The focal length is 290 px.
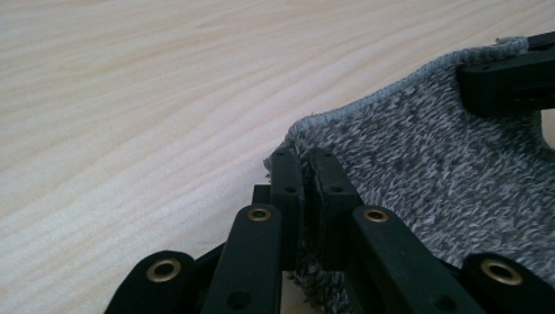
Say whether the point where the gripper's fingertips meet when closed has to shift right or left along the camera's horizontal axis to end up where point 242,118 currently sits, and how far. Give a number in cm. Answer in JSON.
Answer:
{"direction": "left", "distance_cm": 2.8}

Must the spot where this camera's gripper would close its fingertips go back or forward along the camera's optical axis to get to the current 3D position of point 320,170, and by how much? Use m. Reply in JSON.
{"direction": "back", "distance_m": 0.029}

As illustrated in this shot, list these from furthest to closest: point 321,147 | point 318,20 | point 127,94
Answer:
point 318,20
point 127,94
point 321,147

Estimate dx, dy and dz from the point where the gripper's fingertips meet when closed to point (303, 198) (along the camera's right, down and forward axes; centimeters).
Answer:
(-0.3, 0.4, -3.7)

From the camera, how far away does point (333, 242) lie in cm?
7.5

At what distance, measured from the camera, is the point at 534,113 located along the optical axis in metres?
0.121

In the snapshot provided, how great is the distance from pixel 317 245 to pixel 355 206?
0.017 metres

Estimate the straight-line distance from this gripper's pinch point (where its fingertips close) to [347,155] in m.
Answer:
0.020

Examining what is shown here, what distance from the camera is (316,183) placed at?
8.2cm

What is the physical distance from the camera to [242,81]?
0.169m

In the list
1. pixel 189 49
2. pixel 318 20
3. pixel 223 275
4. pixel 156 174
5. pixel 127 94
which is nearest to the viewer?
pixel 223 275

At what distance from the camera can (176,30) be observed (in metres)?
0.188

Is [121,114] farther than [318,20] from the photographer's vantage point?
No

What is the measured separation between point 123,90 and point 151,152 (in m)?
0.046

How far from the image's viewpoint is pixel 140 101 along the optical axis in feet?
0.502

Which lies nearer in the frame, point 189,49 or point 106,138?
point 106,138

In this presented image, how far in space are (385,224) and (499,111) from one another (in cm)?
8.5

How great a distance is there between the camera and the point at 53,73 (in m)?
0.157

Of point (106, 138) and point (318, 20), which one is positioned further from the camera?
point (318, 20)

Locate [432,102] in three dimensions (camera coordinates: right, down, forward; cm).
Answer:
(6.3, -2.2, 11.6)

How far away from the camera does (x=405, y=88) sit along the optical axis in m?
0.113

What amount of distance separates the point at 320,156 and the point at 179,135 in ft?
0.269

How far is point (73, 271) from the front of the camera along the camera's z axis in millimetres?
106

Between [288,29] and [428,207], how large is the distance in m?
0.153

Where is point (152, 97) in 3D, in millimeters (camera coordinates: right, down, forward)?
(-69, -33, 155)

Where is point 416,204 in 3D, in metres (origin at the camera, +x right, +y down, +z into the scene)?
(0.053, 0.018, 0.108)

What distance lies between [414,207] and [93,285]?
124 mm
